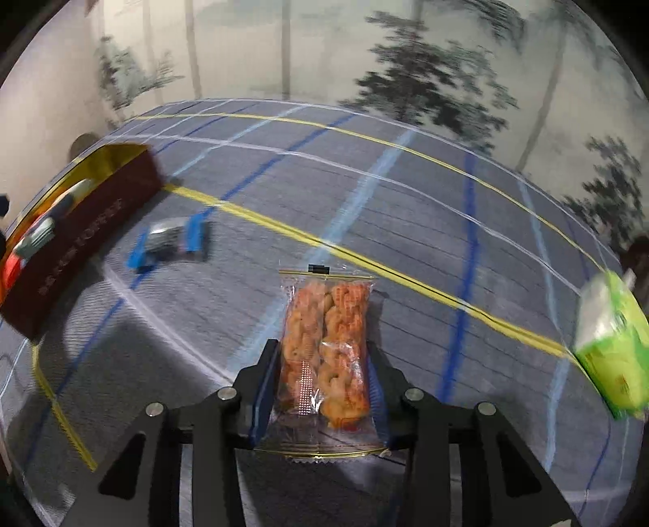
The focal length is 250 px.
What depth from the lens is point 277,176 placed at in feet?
0.73

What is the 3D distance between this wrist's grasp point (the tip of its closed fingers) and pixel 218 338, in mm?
58

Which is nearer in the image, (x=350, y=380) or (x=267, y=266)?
(x=350, y=380)

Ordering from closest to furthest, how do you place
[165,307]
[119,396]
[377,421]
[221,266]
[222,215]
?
[377,421]
[119,396]
[165,307]
[221,266]
[222,215]

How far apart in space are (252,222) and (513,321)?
211 millimetres

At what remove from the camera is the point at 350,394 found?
0.299 feet

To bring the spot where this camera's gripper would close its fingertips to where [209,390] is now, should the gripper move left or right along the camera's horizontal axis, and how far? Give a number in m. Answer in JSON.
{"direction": "left", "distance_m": 0.058}

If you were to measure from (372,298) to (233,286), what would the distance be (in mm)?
86

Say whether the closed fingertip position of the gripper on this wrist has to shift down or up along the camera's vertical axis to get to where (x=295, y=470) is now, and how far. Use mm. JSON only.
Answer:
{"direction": "down", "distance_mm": 52}

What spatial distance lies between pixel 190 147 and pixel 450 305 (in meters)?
0.36

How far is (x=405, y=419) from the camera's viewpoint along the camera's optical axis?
0.07 metres

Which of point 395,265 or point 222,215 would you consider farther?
point 222,215

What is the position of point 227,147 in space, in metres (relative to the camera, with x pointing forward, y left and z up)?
(0.270, 0.118, 0.170)

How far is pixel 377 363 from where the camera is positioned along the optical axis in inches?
3.58

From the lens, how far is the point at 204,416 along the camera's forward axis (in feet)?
0.20

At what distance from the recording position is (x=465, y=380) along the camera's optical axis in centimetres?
11.8

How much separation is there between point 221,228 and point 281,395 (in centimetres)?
13.7

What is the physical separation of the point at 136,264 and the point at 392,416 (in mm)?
182

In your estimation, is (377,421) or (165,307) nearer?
(377,421)

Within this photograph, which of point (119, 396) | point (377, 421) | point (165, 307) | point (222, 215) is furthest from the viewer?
point (222, 215)

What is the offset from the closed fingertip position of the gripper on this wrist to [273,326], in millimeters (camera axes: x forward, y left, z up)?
(7, 27, 11)

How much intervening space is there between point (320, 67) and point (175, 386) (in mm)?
1019

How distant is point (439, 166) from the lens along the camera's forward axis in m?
0.27

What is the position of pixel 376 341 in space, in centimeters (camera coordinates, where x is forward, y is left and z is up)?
(13.3, -3.1, -3.3)

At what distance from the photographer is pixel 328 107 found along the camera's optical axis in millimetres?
389

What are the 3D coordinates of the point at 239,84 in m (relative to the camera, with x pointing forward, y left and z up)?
(0.821, 0.363, 0.886)

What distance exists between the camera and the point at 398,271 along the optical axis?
0.16 meters
